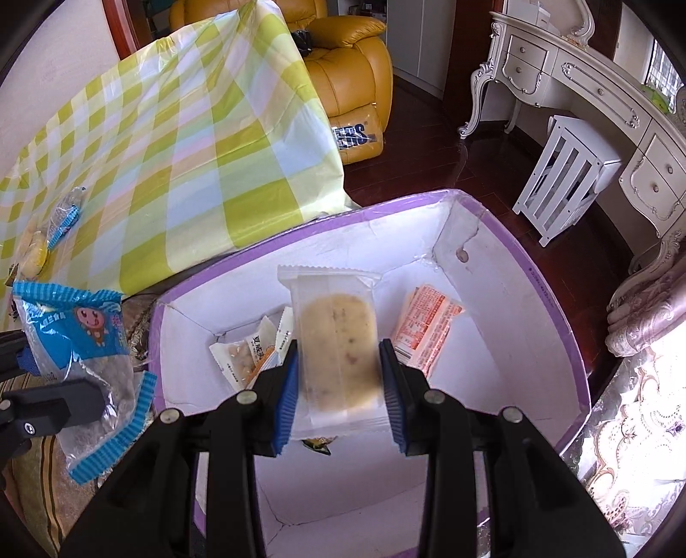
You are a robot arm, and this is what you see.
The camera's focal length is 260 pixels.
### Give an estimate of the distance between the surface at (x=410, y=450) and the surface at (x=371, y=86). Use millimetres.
about 1078 millimetres

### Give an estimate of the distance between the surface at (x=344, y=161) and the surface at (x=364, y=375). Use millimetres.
about 1005 millimetres

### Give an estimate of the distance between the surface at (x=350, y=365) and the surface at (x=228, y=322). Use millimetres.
about 207 millimetres

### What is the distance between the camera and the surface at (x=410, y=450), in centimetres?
about 6.4 centimetres

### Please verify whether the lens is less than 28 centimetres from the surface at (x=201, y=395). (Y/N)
Y

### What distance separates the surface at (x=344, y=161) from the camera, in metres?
about 0.967 metres

